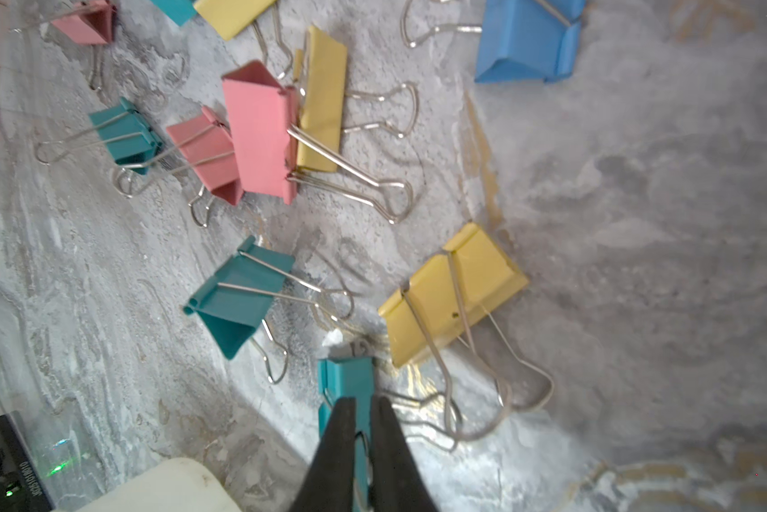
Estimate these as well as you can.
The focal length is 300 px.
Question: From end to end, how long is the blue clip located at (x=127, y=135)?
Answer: 4.4 centimetres.

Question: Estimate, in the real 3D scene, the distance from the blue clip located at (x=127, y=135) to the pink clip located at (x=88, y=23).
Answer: 9.4 centimetres.

